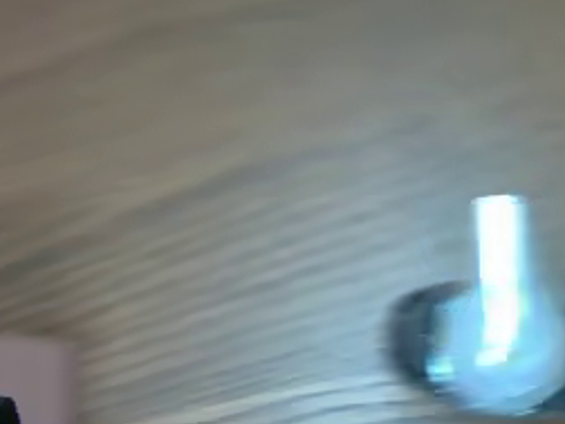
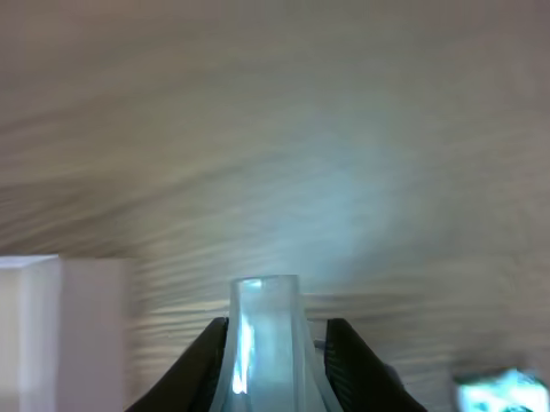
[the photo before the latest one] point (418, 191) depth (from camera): 37.5cm
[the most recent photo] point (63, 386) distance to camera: 28.0cm
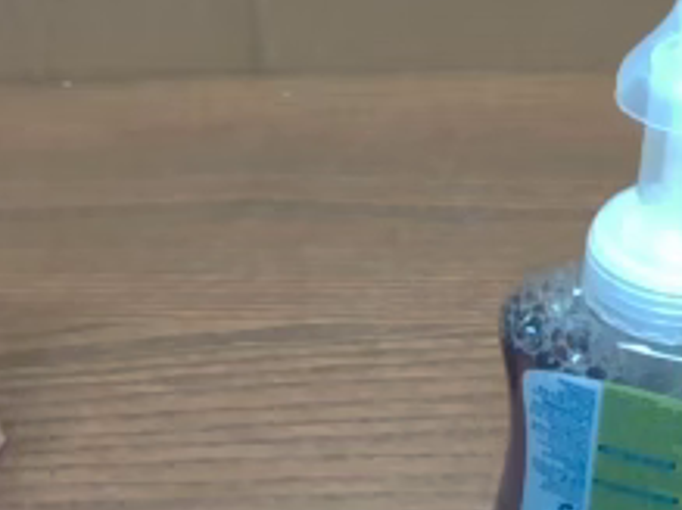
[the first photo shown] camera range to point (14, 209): 42.8cm
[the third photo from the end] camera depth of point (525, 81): 37.4cm
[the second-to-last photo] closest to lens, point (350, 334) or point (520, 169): Point (350, 334)
